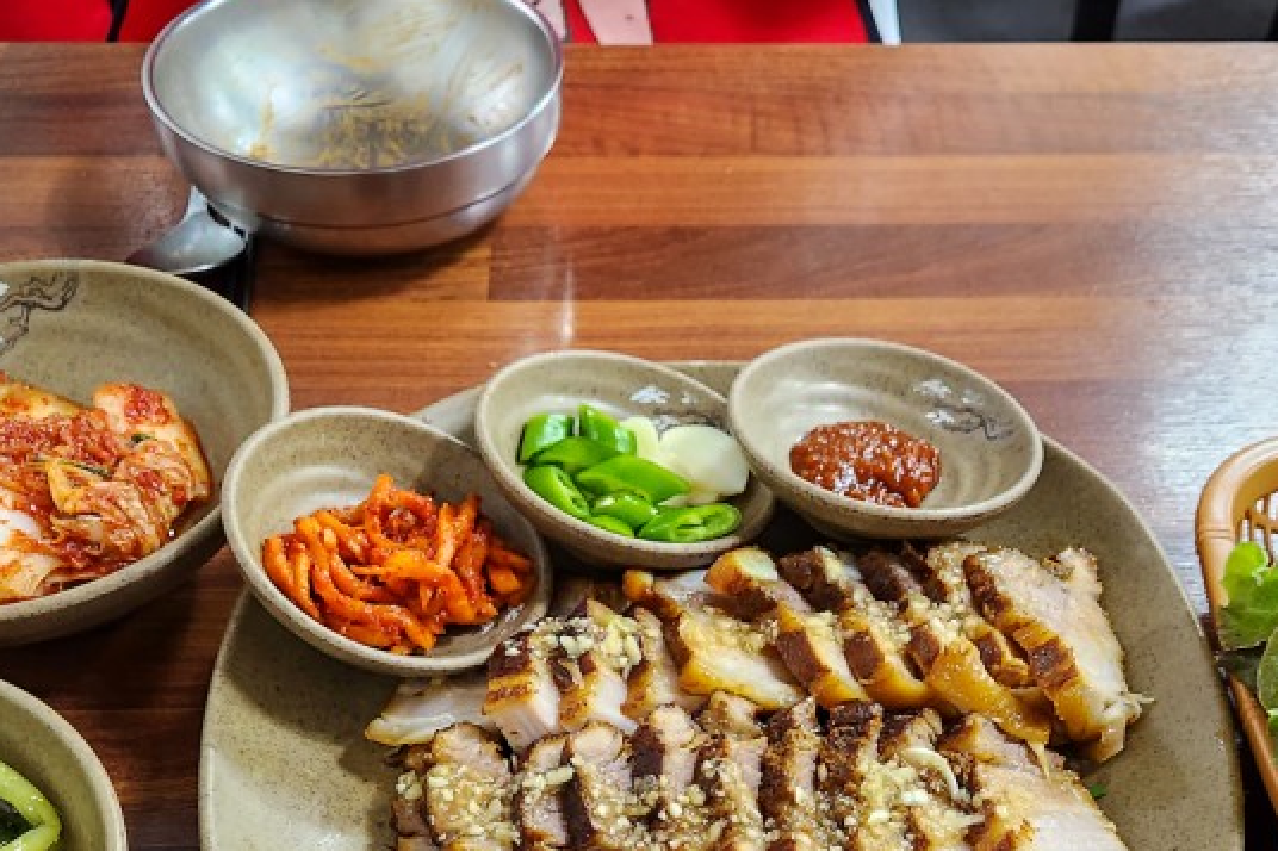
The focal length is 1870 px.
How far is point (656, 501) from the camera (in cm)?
55.1
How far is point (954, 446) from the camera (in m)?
0.573
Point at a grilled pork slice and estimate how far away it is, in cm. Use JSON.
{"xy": [809, 849], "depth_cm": 47.1}
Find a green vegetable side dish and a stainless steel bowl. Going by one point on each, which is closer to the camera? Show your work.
Green vegetable side dish: at (635, 475), depth ≈ 54.7 cm
Stainless steel bowl: at (356, 103), depth ≈ 70.6 cm
Compare the depths: 54.7 < 70.6
Closer: green vegetable side dish
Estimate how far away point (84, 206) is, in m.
0.691
